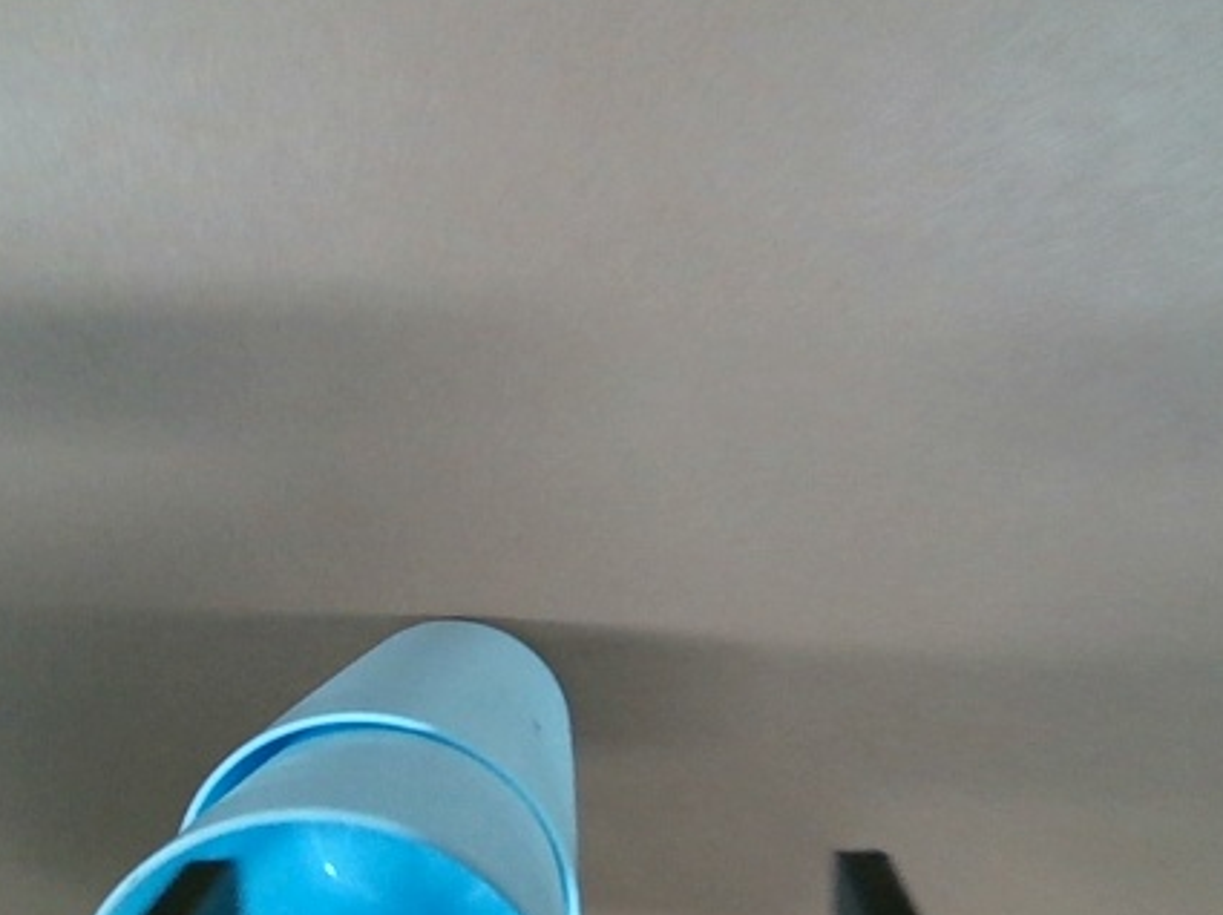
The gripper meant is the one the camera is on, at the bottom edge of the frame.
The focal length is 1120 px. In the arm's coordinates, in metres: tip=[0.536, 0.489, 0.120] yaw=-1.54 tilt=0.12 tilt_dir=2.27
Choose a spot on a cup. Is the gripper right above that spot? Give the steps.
Cup: at (424, 786)
Where the gripper would land: (544, 878)
Gap right in the picture ~ -0.019 m
Gap up in the picture ~ 0.011 m
Picture right, in the arm's axes = (cos(yaw), sin(yaw)) = (cos(-1.54), sin(-1.54)) = (0.031, -1.000)
Picture up, in the arm's axes = (-sin(yaw), cos(yaw)) = (1.000, 0.031)
Move = gap right * picture right + gap up * picture up = -0.019 * (0.031, -1.000) + 0.011 * (1.000, 0.031) = (0.010, 0.019) m
New position = tip + move = (0.536, 0.489) + (0.010, 0.019) = (0.546, 0.508) m
Length of the move = sqrt(0.010**2 + 0.019**2) = 0.021 m
Lined up (within 0.02 m)? 0.021 >= 0.02, so no
